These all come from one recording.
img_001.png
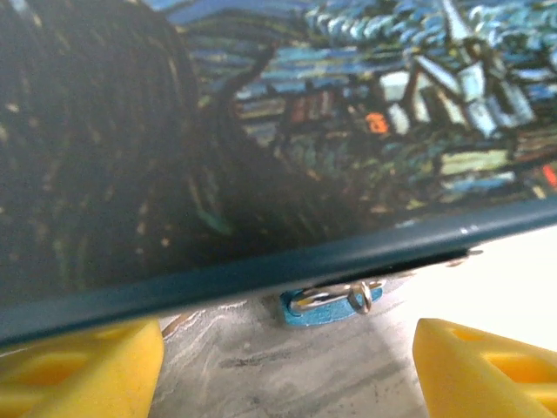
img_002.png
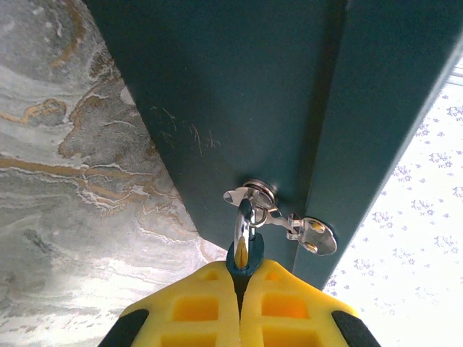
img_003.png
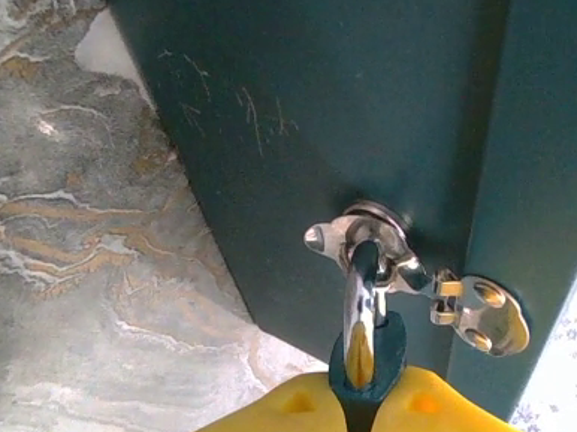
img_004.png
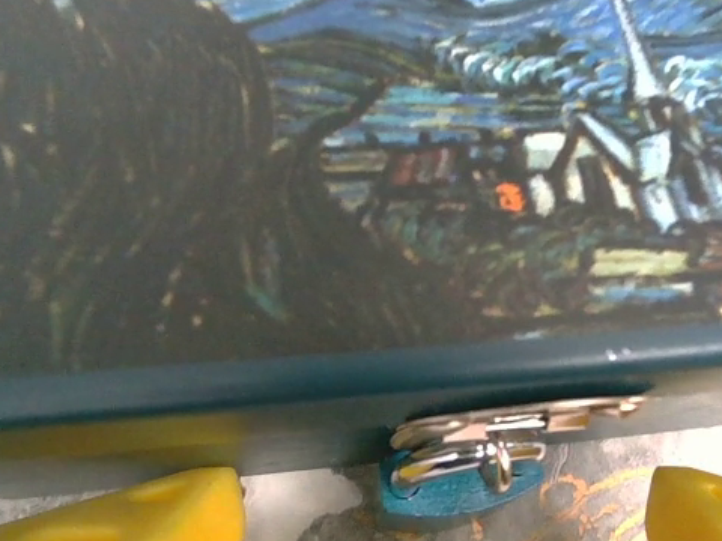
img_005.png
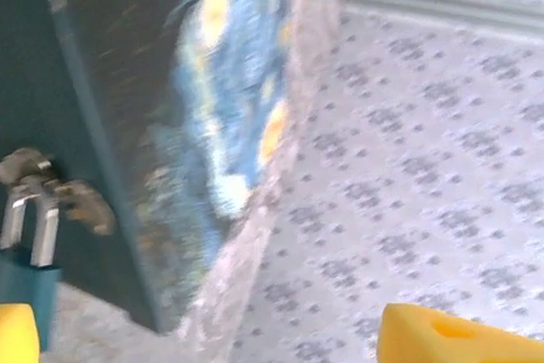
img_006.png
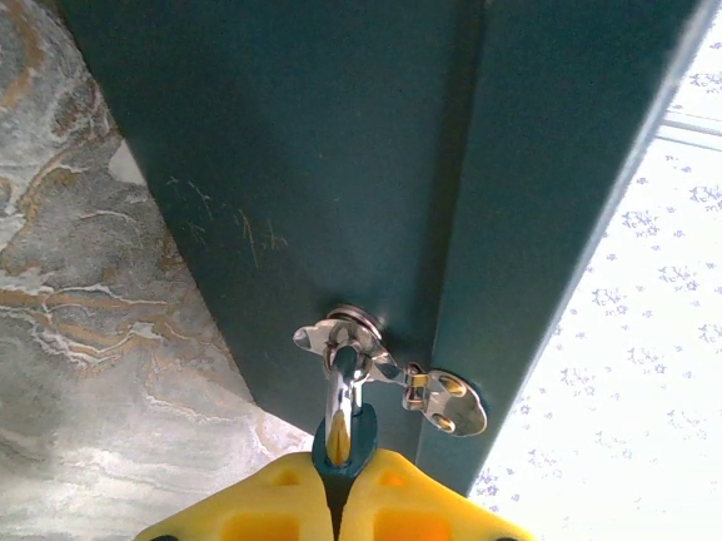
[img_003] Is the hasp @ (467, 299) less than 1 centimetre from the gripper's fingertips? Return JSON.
{"value": false}
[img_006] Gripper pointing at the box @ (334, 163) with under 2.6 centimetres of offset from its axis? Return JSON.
{"value": false}
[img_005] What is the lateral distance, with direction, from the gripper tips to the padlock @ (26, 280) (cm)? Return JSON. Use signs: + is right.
{"right_cm": -4.9}
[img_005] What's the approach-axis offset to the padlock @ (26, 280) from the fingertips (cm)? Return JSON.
{"value_cm": 4.0}
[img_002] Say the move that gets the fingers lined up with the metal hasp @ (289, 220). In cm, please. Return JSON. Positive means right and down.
{"right_cm": 1.5, "down_cm": -2.1}
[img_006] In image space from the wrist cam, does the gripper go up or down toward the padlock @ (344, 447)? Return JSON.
{"value": "up"}
